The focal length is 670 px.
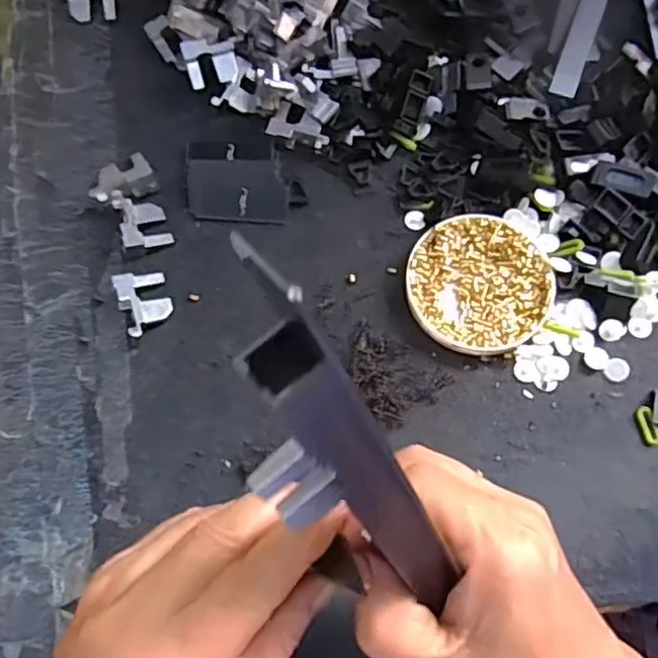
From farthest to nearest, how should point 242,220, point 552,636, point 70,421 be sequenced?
point 242,220
point 70,421
point 552,636

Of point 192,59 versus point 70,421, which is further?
point 192,59

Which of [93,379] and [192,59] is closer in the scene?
[93,379]

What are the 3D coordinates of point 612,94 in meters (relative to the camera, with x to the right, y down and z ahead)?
(0.158, -0.131, 0.369)

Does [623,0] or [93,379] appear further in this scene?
[623,0]

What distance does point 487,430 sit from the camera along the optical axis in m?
0.337

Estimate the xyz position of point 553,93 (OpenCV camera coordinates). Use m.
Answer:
(0.126, -0.132, 0.372)

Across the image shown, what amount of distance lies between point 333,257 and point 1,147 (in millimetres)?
206

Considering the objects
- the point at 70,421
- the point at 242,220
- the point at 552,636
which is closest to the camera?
the point at 552,636

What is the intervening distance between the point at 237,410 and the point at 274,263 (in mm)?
83

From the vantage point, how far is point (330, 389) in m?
0.339

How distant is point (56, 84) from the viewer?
41.1 centimetres

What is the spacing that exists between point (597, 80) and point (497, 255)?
118 millimetres

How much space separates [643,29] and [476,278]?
17.7 cm

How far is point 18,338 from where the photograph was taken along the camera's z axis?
35.2cm

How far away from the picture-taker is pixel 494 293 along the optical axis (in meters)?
0.355

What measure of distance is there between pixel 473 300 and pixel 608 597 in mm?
157

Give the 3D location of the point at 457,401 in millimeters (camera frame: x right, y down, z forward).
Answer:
(66, 37, 341)

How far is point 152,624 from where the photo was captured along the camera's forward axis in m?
0.191

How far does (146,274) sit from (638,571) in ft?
0.949

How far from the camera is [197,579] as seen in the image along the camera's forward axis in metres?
0.198

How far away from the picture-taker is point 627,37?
0.381 meters

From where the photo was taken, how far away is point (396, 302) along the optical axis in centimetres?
35.7
